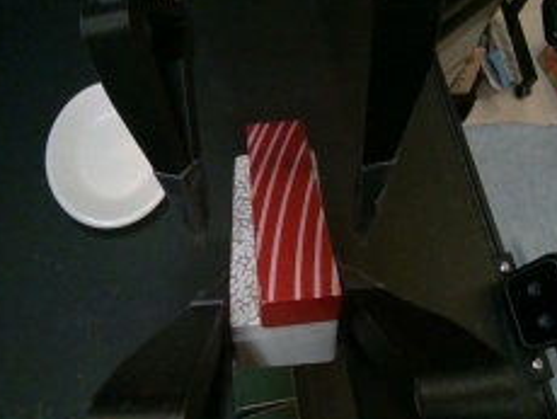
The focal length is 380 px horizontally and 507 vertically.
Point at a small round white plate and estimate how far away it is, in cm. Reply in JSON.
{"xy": [100, 175], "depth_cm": 27.3}
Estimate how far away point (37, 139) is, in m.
0.280
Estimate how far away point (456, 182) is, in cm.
31.5
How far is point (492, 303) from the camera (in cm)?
28.8
